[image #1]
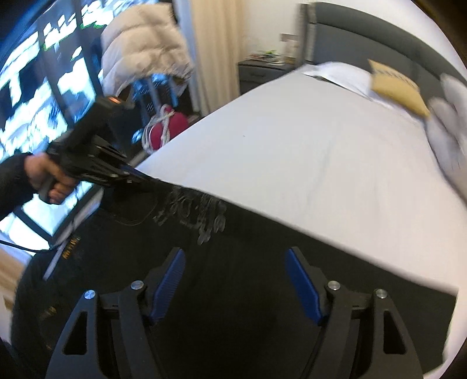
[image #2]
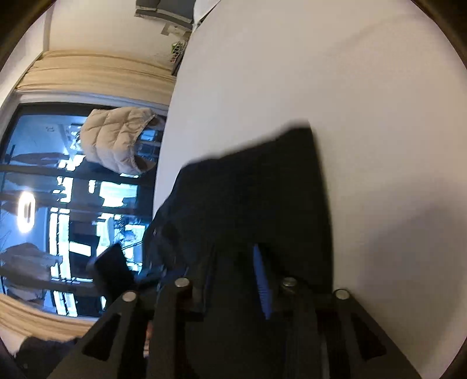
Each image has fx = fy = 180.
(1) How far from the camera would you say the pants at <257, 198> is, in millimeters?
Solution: 143
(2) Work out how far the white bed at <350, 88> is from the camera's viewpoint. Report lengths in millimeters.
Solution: 87
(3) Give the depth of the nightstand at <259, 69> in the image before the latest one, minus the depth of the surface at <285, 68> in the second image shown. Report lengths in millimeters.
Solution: 1063
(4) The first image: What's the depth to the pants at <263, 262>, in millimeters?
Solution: 210
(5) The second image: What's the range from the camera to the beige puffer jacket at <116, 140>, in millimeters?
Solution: 991
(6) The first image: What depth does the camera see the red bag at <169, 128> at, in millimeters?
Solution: 1034
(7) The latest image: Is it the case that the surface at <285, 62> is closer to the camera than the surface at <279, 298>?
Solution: Nope
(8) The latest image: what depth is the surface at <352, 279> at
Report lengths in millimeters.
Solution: 81
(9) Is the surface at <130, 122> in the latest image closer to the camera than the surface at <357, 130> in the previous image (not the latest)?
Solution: Nope
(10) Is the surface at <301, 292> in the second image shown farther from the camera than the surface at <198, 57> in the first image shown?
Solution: Nope
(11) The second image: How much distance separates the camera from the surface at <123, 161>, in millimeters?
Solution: 1056
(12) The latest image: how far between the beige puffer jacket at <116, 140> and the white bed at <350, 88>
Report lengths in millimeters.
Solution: 1301
